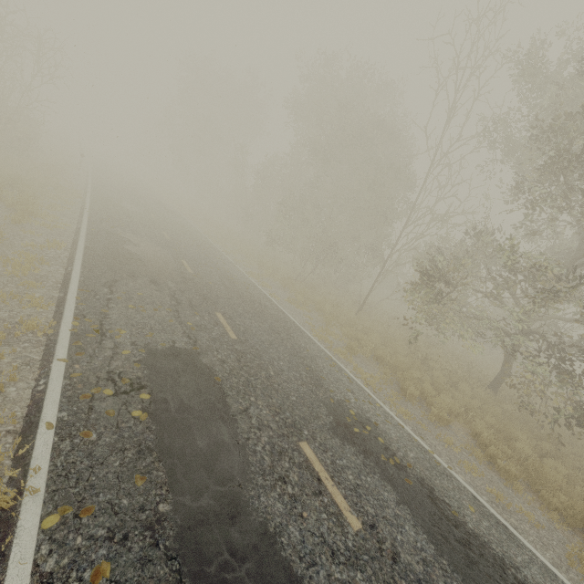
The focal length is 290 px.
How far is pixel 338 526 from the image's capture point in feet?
13.0

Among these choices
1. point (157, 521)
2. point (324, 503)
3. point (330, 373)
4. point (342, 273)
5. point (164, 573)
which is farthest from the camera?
point (342, 273)

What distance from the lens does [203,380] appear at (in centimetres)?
570

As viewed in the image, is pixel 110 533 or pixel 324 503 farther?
pixel 324 503

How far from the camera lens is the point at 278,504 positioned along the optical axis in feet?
12.9

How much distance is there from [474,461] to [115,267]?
459 inches

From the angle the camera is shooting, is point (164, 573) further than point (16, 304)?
No

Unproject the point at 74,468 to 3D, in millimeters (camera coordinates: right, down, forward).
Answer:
(-2543, 2063, 3412)

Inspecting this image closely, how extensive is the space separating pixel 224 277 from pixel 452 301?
10.3 meters

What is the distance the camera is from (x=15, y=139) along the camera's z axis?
1997 cm

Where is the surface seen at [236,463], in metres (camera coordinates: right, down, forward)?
(-0.81, 2.50, 4.27)

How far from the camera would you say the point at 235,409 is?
17.5 feet

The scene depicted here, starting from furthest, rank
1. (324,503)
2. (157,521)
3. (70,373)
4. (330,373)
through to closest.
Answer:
1. (330,373)
2. (70,373)
3. (324,503)
4. (157,521)

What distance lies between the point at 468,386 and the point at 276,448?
11.4 metres

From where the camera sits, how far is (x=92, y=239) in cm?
1093

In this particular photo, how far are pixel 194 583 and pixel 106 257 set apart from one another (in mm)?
9530

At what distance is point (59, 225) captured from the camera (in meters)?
11.0

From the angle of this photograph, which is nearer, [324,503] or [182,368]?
[324,503]

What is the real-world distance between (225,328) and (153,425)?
13.3 feet

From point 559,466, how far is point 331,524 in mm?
8865

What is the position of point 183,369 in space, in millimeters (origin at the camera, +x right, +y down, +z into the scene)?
(-2155, 1537, 5820)

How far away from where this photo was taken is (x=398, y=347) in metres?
13.7

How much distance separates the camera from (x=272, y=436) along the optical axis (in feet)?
16.5
